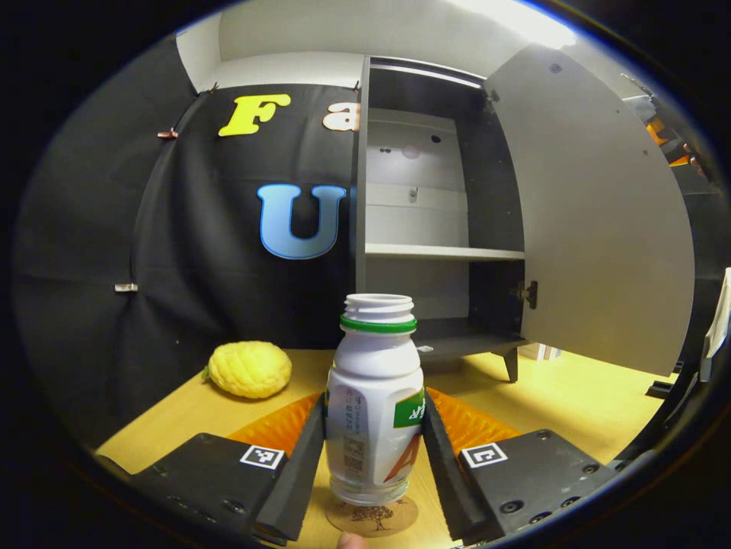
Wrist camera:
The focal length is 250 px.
<question>How far does the yellow bumpy fruit lie from the point of view of this shot? I need it in centimeters. If something is missing from the image, reply "unknown".</question>
<answer>40.8cm.</answer>
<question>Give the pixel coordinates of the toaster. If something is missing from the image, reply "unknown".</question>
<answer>unknown</answer>
<question>Give a pixel on the white bottle, and its distance along the optical axis in centimeters. If something is missing from the image, reply "unknown".</question>
<answer>(x=373, y=404), 9.7cm</answer>
